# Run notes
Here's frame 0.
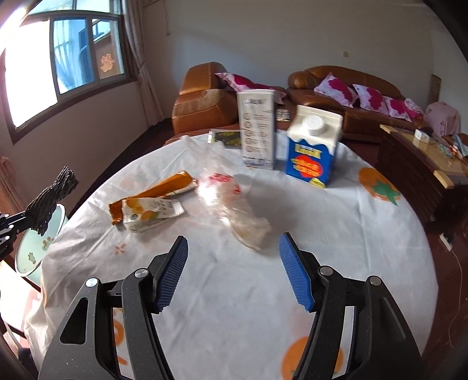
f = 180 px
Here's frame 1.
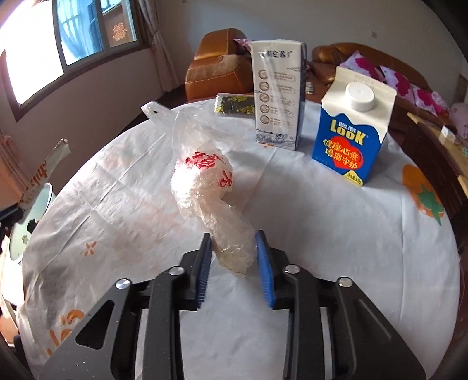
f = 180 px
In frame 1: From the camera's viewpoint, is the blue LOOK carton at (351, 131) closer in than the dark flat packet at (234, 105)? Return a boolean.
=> True
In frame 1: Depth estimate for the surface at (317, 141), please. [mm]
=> 181 millimeters.
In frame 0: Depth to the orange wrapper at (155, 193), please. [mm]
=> 260 millimeters.
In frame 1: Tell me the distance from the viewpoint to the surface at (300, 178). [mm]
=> 181 millimeters.
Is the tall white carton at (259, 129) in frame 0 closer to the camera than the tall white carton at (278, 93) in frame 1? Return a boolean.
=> False
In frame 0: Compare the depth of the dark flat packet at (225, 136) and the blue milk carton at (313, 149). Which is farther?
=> The dark flat packet.
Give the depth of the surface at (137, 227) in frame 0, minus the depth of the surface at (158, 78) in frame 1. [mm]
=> -1748 millimeters.
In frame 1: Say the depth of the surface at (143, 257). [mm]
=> 139 millimeters.
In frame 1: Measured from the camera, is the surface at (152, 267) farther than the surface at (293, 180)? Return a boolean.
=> False
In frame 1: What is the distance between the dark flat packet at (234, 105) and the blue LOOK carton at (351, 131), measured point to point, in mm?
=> 190 millimeters.
